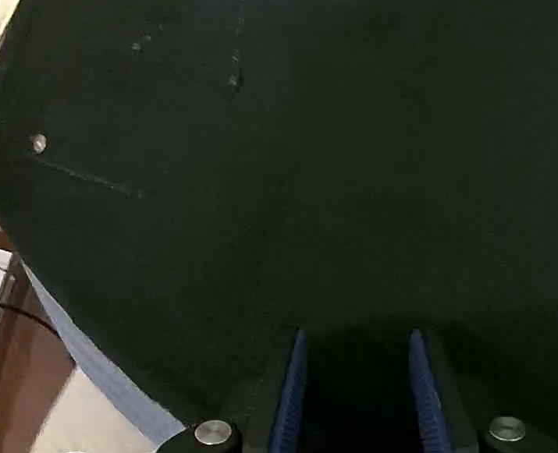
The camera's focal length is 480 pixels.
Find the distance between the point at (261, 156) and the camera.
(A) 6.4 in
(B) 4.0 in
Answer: A
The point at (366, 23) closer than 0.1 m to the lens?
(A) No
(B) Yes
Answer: A
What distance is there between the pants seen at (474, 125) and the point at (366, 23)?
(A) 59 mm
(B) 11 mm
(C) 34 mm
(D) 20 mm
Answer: A
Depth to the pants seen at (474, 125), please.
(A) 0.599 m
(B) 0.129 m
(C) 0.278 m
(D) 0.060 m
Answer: B
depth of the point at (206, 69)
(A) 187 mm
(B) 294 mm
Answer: A
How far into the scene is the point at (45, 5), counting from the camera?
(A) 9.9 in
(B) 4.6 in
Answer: A
